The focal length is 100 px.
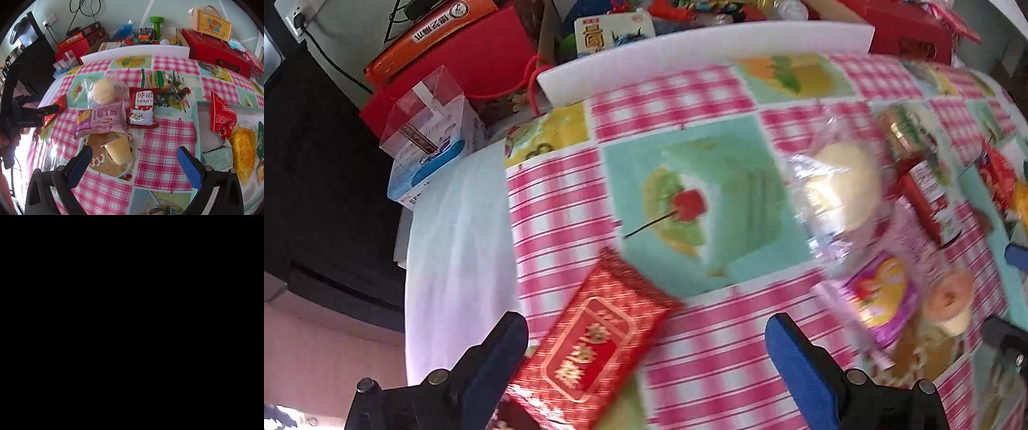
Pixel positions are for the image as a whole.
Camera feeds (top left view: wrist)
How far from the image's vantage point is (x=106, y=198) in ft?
0.423

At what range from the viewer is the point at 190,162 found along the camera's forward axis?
0.238 ft

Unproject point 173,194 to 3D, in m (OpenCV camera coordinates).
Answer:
(0.063, 0.122, 0.117)

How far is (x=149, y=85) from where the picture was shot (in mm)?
194

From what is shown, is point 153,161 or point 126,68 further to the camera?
point 126,68

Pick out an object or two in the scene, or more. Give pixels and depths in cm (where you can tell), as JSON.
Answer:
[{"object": "yellow carry box", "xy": [213, 24]}, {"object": "purple packet", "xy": [100, 120], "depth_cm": 16.3}, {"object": "jelly cup", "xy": [119, 152], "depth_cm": 13.4}, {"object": "red biscuit packet", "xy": [142, 108], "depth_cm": 16.9}, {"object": "green dumbbell", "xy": [156, 24]}, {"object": "teal tray", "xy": [197, 125], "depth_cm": 13.6}]

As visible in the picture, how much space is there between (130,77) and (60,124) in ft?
0.728

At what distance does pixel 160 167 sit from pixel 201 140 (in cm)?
8.4

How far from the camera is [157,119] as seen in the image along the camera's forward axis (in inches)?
7.20

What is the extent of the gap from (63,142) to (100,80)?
0.168 meters

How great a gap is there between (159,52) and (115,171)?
1.089 feet

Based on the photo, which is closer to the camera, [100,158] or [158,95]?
[100,158]

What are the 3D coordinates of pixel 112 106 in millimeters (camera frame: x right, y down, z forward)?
(-38, -18, 177)

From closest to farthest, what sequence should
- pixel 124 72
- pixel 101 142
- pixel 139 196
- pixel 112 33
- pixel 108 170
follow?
1. pixel 139 196
2. pixel 108 170
3. pixel 101 142
4. pixel 124 72
5. pixel 112 33

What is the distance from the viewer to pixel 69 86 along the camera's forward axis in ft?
0.897

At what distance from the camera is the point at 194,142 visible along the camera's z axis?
0.150m

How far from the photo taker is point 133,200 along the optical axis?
0.123m

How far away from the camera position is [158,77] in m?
0.197
